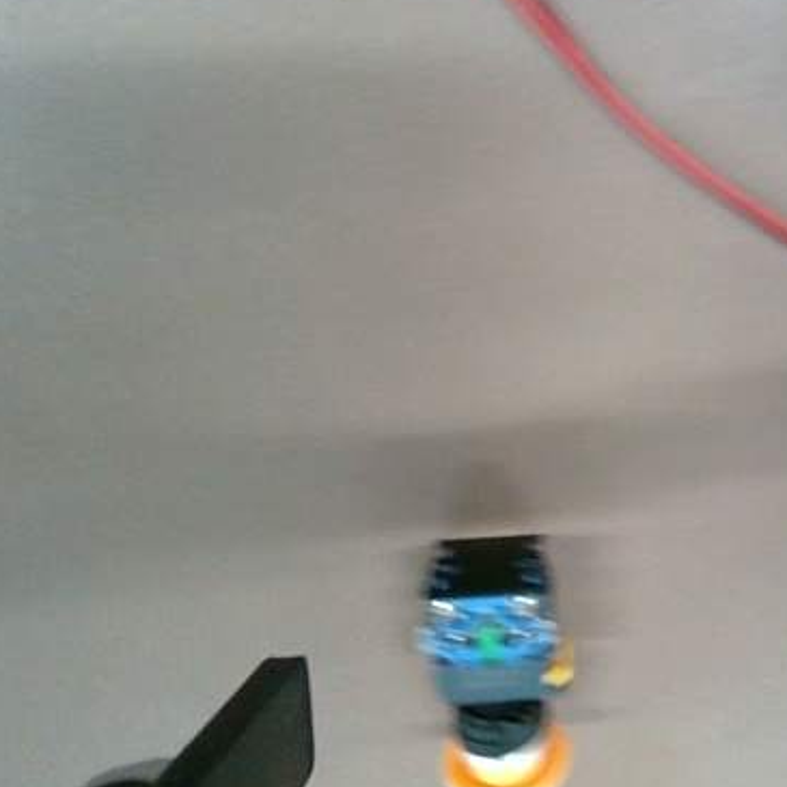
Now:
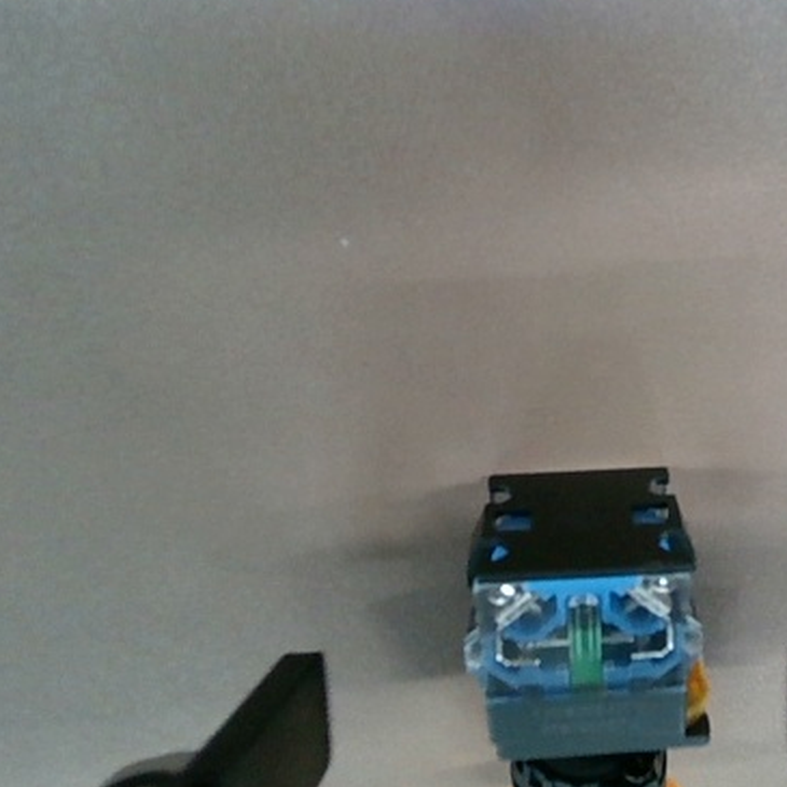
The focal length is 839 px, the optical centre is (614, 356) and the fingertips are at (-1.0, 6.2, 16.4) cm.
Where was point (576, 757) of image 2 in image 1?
[488, 703]
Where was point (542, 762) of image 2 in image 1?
[469, 707]
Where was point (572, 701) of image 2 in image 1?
[484, 668]
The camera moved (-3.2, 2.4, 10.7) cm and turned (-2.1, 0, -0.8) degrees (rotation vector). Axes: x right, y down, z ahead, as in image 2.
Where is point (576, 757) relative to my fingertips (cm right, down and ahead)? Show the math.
Same point in image 1: (488, 703)
Lens distortion: small
Without the rotation = (488, 703) rotated by (2.1, 0, 0.8) degrees = (485, 666)
Shift in x = 485 − 576 = -91 px
Pixels from centre = 485 − 614 = -129 px
Depth = (focal length × move right − pixels from centre × move ahead) / shift = (839 × (-3.2) − (-129) × 10.7) / (-91) = (-2684.8 − (-1380.3)) / (-91) = -1304.5 / (-91) = 14.3 cm
Right of the camera = (x − centre x) × depth / focal length = (576 − 614) × 14.3 / 839 = -0.6 cm
Down from the camera = (y − centre y) × depth / focal length = (757 − 356) × 14.3 / 839 = 6.8 cm
From the fingertips = (right, down, depth) − fingertips = (-0.6, 6.8, 14.3) − (-1.0, 6.2, 16.4) = (0.4, 0.6, -2.1) cm
Between the fingers? yes
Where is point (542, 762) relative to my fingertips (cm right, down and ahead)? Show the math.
Same point in image 1: (469, 707)
Lens distortion: small
Without the rotation = (469, 707) rotated by (2.1, 0, 0.8) degrees = (466, 669)
Shift in y = 669 − 762 = -93 px
Pixels from centre = 669 − 356 = 313 px
Depth = (focal length × move down − pixels from centre × move ahead) / shift = (839 × 2.4 − 313 × 10.7) / (-93) = (2013.6 − 3349.1) / (-93) = -1335.5 / (-93) = 14.4 cm
Right of the camera = (x − centre x) × depth / focal length = (542 − 614) × 14.4 / 839 = -1.2 cm
Down from the camera = (y − centre y) × depth / focal length = (762 − 356) × 14.4 / 839 = 7.0 cm
From the fingertips = (right, down, depth) − fingertips = (-1.2, 7.0, 14.4) − (-1.0, 6.2, 16.4) = (-0.2, 0.8, -2.0) cm
Between the fingers? yes
